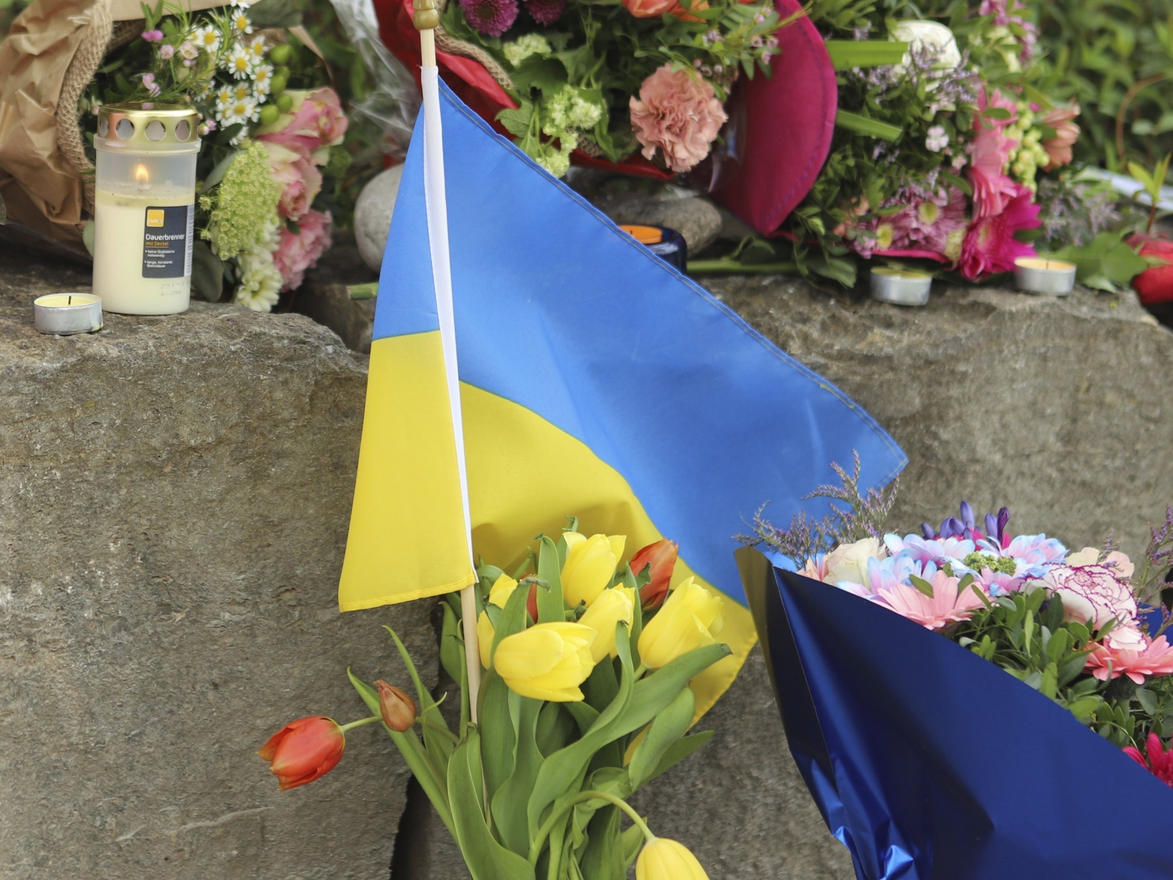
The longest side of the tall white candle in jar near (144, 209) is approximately 0.1 m.
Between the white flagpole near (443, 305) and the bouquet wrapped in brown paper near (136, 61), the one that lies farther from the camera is the bouquet wrapped in brown paper.
